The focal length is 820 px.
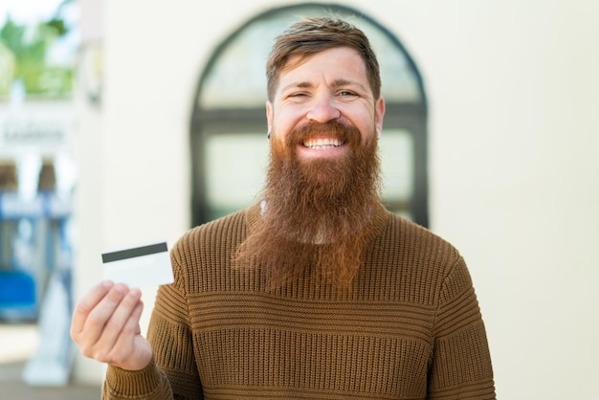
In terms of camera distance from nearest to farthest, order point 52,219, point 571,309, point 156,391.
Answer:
point 156,391 → point 571,309 → point 52,219

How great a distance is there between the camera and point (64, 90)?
86.5 ft

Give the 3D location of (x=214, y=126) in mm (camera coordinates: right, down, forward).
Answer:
(-505, -436, 4859)

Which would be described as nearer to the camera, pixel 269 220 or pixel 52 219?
pixel 269 220

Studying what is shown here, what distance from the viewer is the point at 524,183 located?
4.34m

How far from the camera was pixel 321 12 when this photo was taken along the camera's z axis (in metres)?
4.61

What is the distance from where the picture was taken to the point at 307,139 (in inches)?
83.1

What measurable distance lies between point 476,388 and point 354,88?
0.83 metres

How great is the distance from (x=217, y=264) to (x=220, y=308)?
0.40 ft

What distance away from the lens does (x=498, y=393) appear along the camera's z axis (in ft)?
14.3

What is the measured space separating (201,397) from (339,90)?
0.88 meters

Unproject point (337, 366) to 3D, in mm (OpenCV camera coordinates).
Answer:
(95, 420, 2049)

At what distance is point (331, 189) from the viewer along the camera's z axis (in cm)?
217

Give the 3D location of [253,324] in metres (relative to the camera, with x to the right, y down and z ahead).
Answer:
(-0.12, 0.32, 2.07)

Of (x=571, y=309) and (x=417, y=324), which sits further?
(x=571, y=309)

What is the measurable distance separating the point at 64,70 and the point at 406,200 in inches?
914

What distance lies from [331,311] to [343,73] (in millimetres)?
614

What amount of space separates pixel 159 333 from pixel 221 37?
2.99 metres

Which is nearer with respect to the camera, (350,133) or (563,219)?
(350,133)

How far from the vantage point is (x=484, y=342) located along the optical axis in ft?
6.97

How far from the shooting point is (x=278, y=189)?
223cm

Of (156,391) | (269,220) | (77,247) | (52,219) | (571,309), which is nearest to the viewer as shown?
(156,391)

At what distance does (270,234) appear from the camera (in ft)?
6.99
